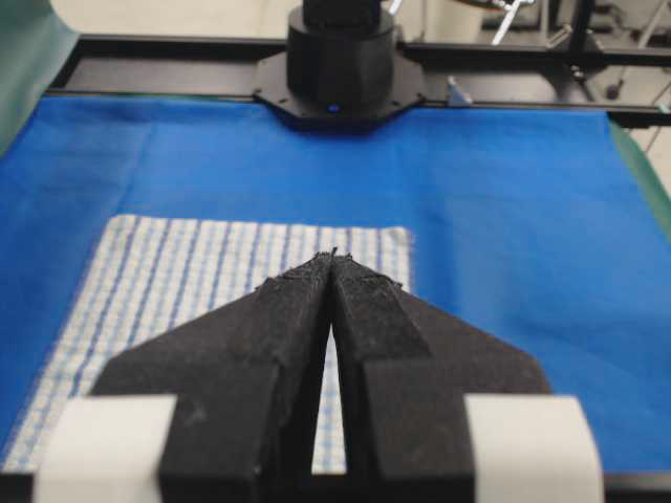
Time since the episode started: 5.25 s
1. please estimate depth for the spot at (210, 283)
[centimeters] Roughly is fine.
49
2. please estimate depth for point (580, 112)
[centimeters] Roughly is fine.
65
3. Depth estimate for point (81, 55), please. [centimeters] Roughly is fine.
74
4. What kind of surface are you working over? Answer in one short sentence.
I am working over a table covered with blue fabric.
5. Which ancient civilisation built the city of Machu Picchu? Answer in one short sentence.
The Inca built Machu Picchu.
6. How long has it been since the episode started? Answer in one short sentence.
It has been 5.25 s since the episode started.
7. What's the spatial distance between point (380, 243) and the spot at (210, 283) in centimeters? Roughly is fine.
14
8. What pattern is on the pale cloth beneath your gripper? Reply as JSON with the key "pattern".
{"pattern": "striped"}
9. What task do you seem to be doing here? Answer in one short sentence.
I seem to be handling or smoothing out a piece of cloth laid flat below my gripper.
